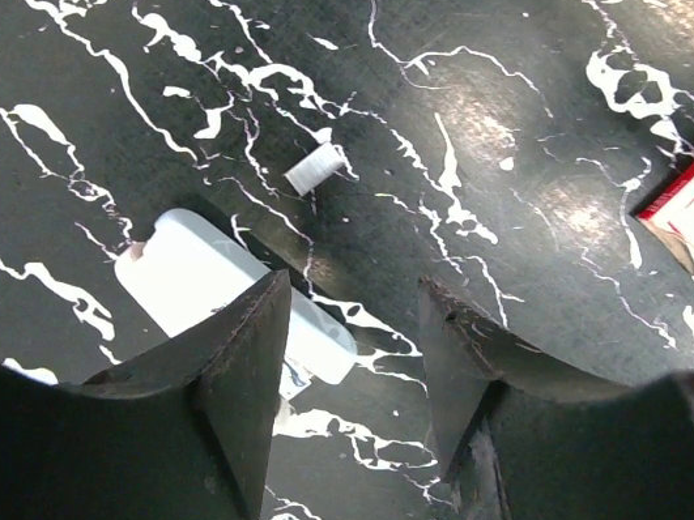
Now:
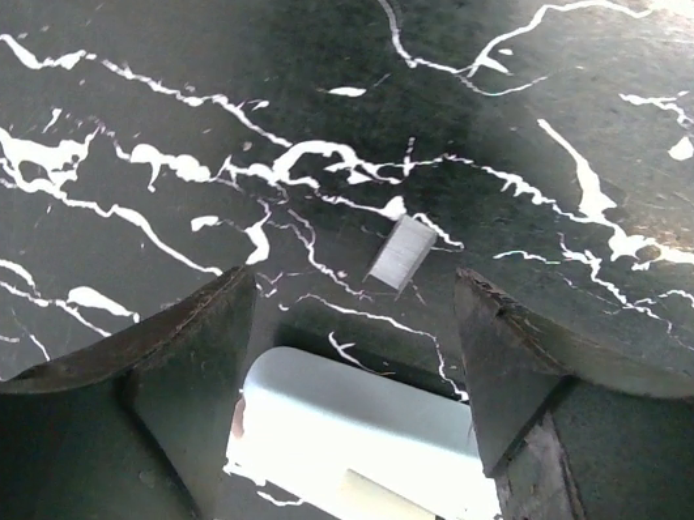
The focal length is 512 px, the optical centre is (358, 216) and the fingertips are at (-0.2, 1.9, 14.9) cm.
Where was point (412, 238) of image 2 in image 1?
[327, 161]
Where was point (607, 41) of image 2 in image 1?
[488, 81]
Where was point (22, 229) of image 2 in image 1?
[4, 35]
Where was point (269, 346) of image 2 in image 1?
[183, 206]
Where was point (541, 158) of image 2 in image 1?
[428, 137]
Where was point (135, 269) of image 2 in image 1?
[93, 107]
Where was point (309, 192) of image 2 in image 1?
[268, 101]
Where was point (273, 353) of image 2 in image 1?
[184, 213]
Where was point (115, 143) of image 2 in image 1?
[135, 3]
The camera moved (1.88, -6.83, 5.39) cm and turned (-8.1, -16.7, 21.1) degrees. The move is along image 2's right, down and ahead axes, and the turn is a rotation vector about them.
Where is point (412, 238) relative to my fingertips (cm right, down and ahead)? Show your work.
In image 1: (327, 161)
Lens distortion: small
With the camera's turn undone = (327, 161) rotated by (8.1, 16.7, -21.1) degrees = (444, 73)
Disparity in y = 73 - 238 = -165 px
Pixels from centre = 73 - 216 = -143 px
Depth = (focal length * move down - pixels from centre * move ahead) / disparity = (512 * (-6.83) - (-143) * 5.39) / (-165) = (-3496.96 - (-770.77)) / (-165) = -2726.19 / (-165) = 16.5 cm
Right of the camera = (x - centre x) * depth / focal length = (412 - 358) * 16.5 / 512 = 1.7 cm
Down from the camera = (y - centre y) * depth / focal length = (238 - 216) * 16.5 / 512 = 0.7 cm
Offset = (right, down, depth) - fingertips = (1.7, 0.7, 16.5) - (-0.2, 1.9, 14.9) = (1.9, -1.2, 1.6) cm
If I closed now, would that point be between the fingertips? no
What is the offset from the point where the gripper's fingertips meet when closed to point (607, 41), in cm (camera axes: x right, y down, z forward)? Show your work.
In image 1: (488, 81)
Lens distortion: small
With the camera's turn undone = (488, 81) rotated by (8.1, 16.7, -21.1) degrees = (589, -96)
Disparity in y = -96 - 41 = -137 px
Pixels from centre = -96 - 216 = -312 px
Depth = (focal length * move down - pixels from centre * move ahead) / disparity = (512 * (-6.83) - (-312) * 5.39) / (-137) = (-3496.96 - (-1681.68)) / (-137) = -1815.28 / (-137) = 13.3 cm
Right of the camera = (x - centre x) * depth / focal length = (607 - 358) * 13.3 / 512 = 6.5 cm
Down from the camera = (y - centre y) * depth / focal length = (41 - 216) * 13.3 / 512 = -4.5 cm
Offset = (right, down, depth) - fingertips = (6.5, -4.5, 13.3) - (-0.2, 1.9, 14.9) = (6.7, -6.4, -1.6) cm
If I closed now, would that point be between the fingertips? no
